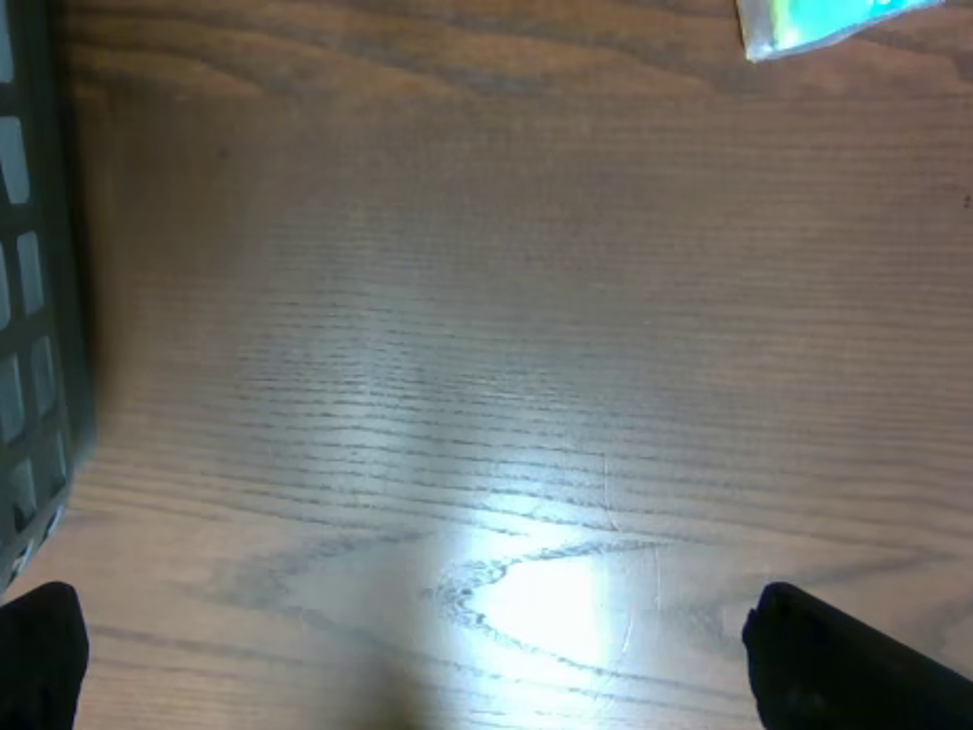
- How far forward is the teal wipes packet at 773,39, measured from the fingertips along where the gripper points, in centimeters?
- 16.3 centimeters ahead.
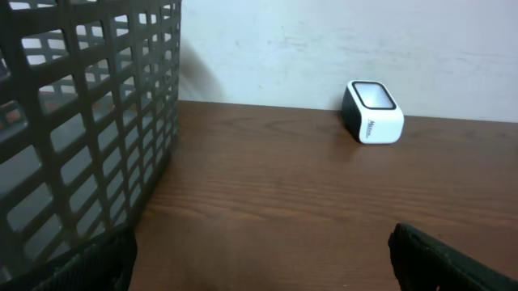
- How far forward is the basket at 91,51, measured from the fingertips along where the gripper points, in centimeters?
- 9.2 centimeters ahead.
